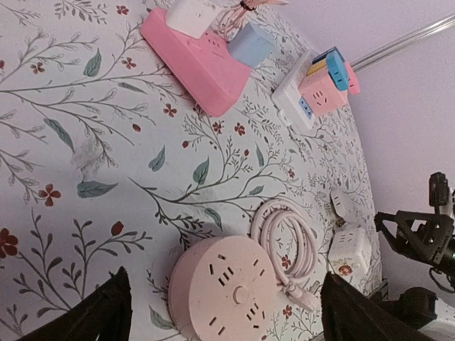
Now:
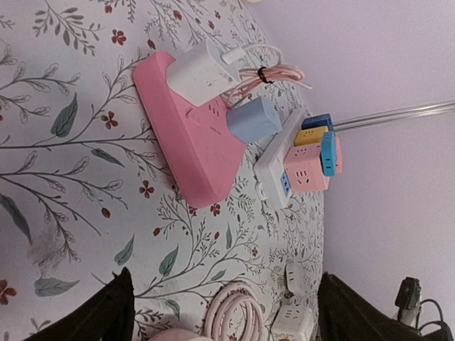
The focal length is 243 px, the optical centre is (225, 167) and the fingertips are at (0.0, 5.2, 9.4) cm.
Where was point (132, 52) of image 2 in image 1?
[136, 17]
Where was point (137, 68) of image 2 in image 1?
[142, 26]
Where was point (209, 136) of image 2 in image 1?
[212, 56]
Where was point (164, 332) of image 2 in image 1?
[207, 239]
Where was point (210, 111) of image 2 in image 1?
[210, 43]
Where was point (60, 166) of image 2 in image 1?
[94, 96]
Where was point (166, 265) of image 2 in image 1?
[200, 174]
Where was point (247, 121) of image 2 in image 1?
[244, 44]
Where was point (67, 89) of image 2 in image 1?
[90, 47]
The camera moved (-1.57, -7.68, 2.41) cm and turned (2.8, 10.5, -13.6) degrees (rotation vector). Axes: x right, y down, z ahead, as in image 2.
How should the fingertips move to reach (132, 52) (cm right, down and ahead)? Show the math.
Match in image 1: (136, 17)
Lens distortion: too large to triangulate
Depth ≈ 19.0 cm
Right of the camera ≈ -8.3 cm
Down from the camera ≈ -10.3 cm
Offset = (right, down, depth) - fingertips = (-8.3, -10.3, 19.0) - (0.0, 5.2, 9.4) = (-8.3, -15.5, 9.6) cm
Between the fingers? no
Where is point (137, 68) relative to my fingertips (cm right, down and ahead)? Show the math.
Match in image 1: (142, 26)
Lens distortion: too large to triangulate
Depth ≈ 18.1 cm
Right of the camera ≈ -7.3 cm
Down from the camera ≈ -8.2 cm
Offset = (right, down, depth) - fingertips = (-7.3, -8.2, 18.1) - (0.0, 5.2, 9.4) = (-7.3, -13.4, 8.7) cm
Between the fingers? no
